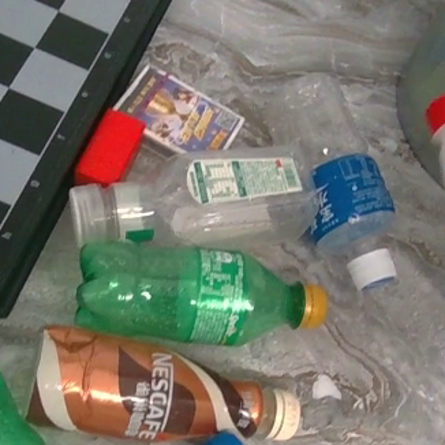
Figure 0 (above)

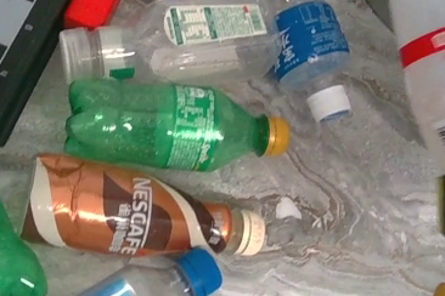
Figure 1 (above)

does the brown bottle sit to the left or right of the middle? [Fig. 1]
left
